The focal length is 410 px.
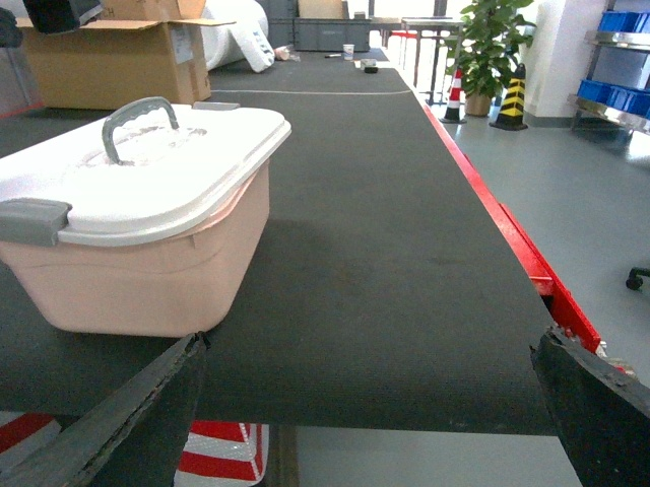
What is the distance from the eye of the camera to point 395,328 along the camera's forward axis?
437 mm

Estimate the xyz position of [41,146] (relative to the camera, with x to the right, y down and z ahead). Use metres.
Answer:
(-0.305, -0.111, 0.427)

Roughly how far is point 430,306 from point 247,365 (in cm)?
21.1

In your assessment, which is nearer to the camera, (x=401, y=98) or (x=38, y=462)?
(x=38, y=462)

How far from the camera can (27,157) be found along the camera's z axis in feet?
1.305

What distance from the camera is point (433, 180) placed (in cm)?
80.5

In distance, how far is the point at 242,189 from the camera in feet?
1.271

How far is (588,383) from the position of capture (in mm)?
79

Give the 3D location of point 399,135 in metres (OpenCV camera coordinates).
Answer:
(0.180, -0.306, 1.067)

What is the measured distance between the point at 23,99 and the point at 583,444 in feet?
5.815

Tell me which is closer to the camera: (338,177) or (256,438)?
(338,177)

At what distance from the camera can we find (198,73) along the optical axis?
4.575 ft

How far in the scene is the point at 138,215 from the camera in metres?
0.291

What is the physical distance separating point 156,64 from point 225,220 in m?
1.084

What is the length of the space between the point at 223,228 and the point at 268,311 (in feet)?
0.418

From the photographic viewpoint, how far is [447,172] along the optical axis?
83.9 cm

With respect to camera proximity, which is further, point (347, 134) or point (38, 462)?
point (347, 134)
